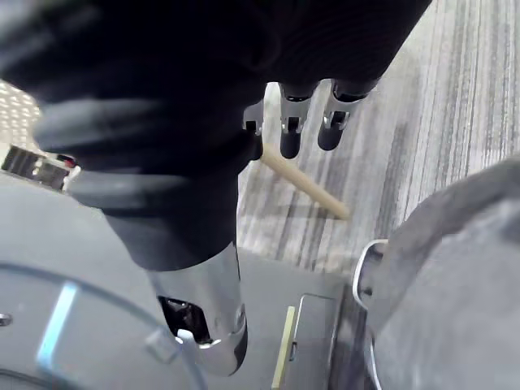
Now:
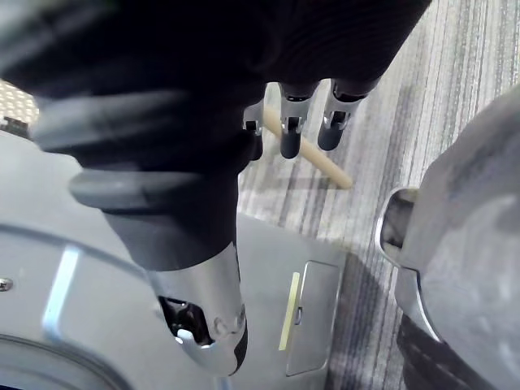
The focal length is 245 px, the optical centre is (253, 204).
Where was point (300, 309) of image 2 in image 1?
[294, 344]
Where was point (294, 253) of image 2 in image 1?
[290, 286]
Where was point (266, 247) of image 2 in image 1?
[262, 281]
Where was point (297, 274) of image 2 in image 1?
[292, 308]
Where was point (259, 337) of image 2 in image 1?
[252, 374]
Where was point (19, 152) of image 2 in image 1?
[29, 194]
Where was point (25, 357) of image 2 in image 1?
out of view
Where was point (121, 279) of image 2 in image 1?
[116, 315]
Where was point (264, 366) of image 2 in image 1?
out of view
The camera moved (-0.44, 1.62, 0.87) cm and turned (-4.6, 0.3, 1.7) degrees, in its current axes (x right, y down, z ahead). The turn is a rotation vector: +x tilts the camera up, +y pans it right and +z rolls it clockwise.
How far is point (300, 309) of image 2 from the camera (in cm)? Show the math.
In image 1: (294, 344)
Lens distortion: small
Corrected for the turn = (294, 344) rotated by (4.6, -0.3, -1.7) degrees = (295, 318)
Parallax in y = 318 - 309 = 9 px, too small to triangulate
Depth by eye: about 32.3 cm
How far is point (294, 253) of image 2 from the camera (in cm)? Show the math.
In image 1: (290, 286)
Lens distortion: small
Corrected for the turn = (290, 286) rotated by (4.6, -0.3, -1.7) degrees = (290, 264)
Parallax in y = 264 - 253 = 11 px
Pixels from centre = 264 - 204 = 60 px
Depth = (focal length * move down - pixels from centre * move ahead) / parallax = (245 * 1.62 - 60 * 0.87) / 11 = (396.9 - 52.2) / 11 = 344.7 / 11 = 31.3 cm
